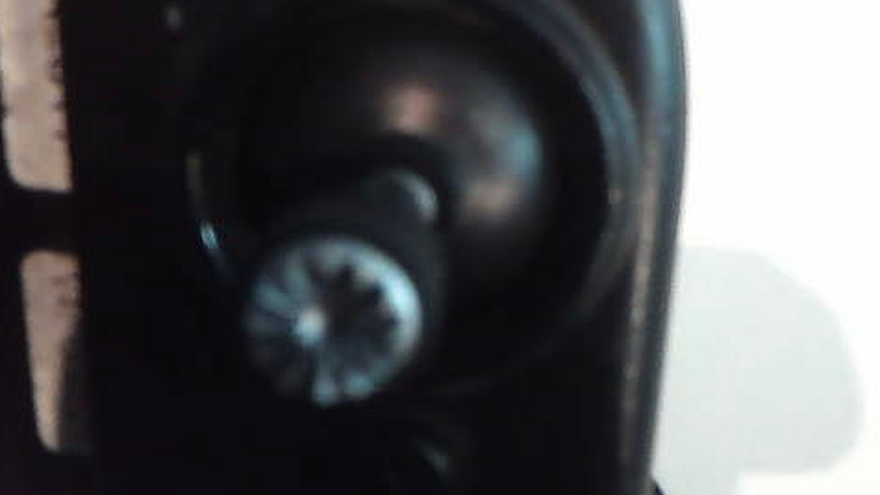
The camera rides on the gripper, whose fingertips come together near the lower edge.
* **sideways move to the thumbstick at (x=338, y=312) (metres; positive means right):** -0.003
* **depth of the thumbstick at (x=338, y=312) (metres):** 0.058
